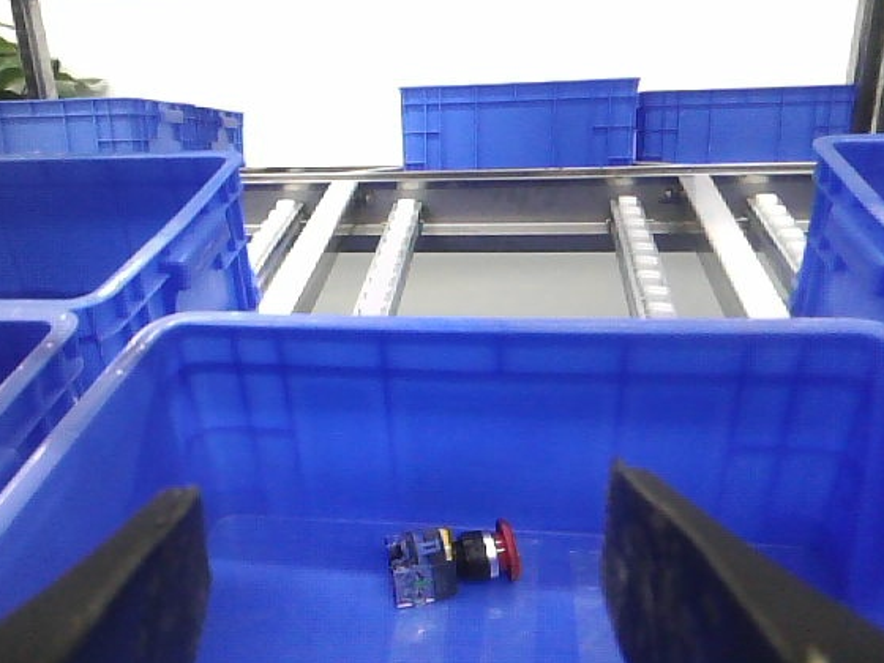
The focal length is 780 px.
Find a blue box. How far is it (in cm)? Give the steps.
Position in the image: (570, 123)
Edges: (402, 131), (633, 121)
Size in pixels = √((633 − 402)² + (131 − 121)²) = 231 px
Actual size ≈ 42.6 cm
Distance from the camera = focal length × actual size ÷ size in pixels = 780 × 42.6 ÷ 231 = 143.8 cm
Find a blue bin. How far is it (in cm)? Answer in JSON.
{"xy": [327, 434], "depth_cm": 50.5}
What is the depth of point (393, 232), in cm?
103.6
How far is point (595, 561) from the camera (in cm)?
50.2
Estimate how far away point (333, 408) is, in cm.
49.3
